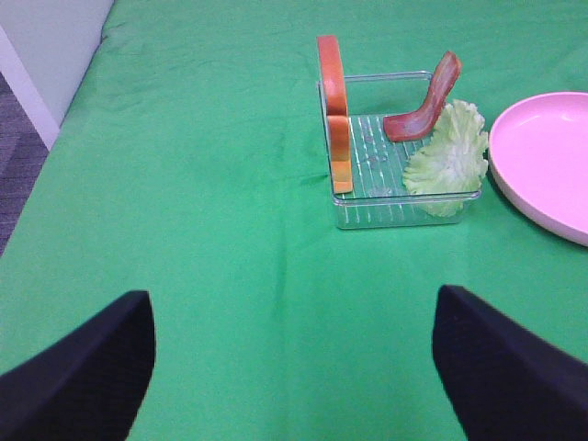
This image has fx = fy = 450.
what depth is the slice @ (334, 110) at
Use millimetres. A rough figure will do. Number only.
399

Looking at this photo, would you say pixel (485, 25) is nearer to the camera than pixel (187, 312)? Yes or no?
no

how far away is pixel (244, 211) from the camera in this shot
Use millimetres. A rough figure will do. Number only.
462

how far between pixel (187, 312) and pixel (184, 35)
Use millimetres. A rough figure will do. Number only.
464

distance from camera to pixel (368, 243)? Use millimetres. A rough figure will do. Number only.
431

